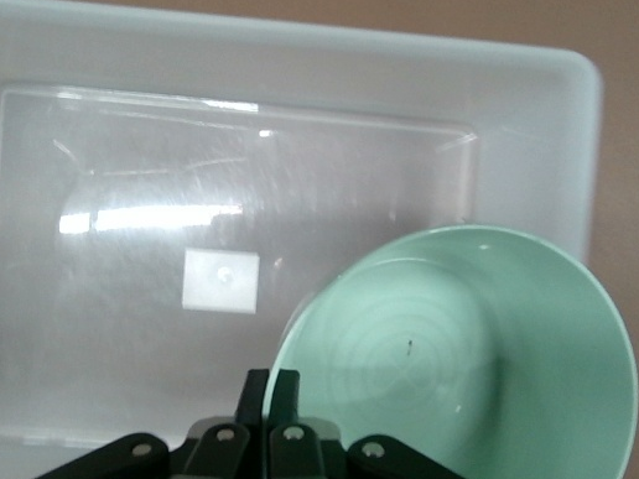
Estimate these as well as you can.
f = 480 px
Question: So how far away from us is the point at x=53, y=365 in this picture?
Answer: approximately 28.4 cm

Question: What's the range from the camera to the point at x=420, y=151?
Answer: approximately 30.2 cm

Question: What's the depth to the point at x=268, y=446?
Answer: approximately 11.7 cm

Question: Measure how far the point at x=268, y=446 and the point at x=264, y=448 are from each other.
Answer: approximately 1.3 cm

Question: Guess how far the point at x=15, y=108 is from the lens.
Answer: approximately 27.9 cm

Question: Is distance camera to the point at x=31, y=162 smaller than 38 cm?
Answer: yes

